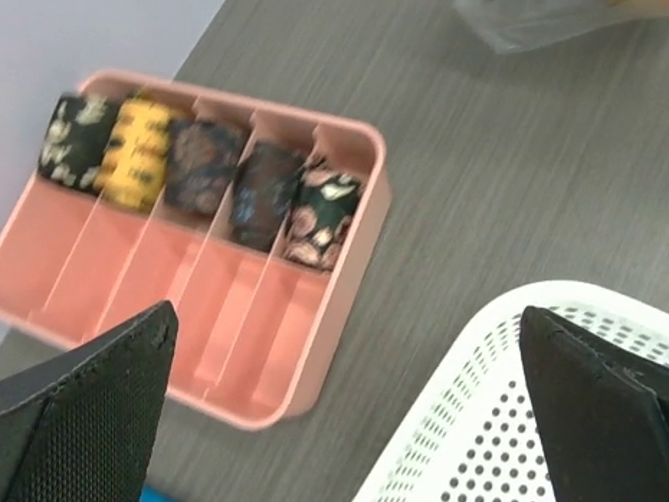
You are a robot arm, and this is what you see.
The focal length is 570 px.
### In this picture, how far from the camera is the pink tray @ column 75, row 263? (Unit: mm)
481

### Compared with the jaws, is the pink tray @ column 75, row 263 on the left or the right?
left

